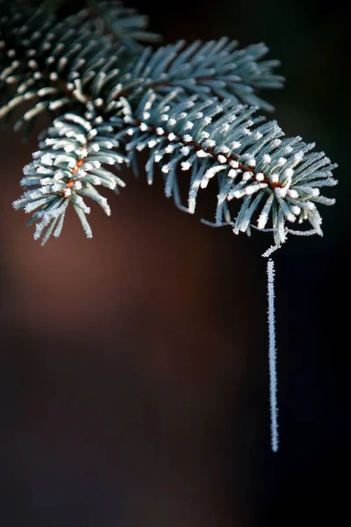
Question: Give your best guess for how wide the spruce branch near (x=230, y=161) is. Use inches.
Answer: approx. 2.1in

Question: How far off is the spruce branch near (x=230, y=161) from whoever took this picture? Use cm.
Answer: approx. 32.8cm

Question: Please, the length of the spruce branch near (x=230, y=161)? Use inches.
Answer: approx. 3.9in

